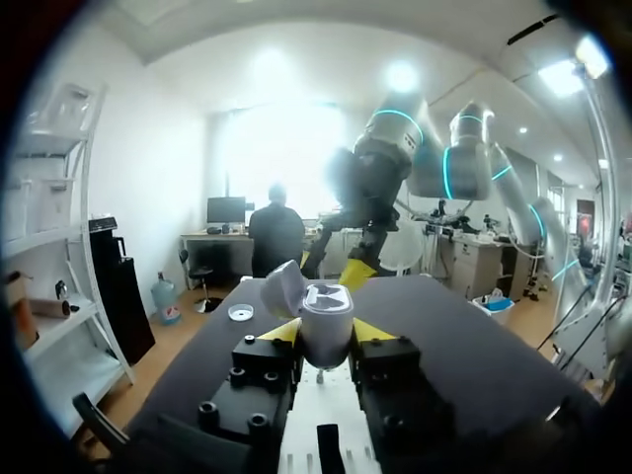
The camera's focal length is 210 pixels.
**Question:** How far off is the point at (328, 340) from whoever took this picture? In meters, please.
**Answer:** 0.09

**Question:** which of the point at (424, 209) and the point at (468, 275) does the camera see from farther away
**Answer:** point at (424, 209)

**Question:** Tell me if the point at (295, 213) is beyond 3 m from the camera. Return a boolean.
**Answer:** false

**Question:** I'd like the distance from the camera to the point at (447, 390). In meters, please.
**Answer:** 0.20

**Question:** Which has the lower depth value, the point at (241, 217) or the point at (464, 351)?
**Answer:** point at (464, 351)

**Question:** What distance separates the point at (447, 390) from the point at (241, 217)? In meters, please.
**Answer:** 2.67

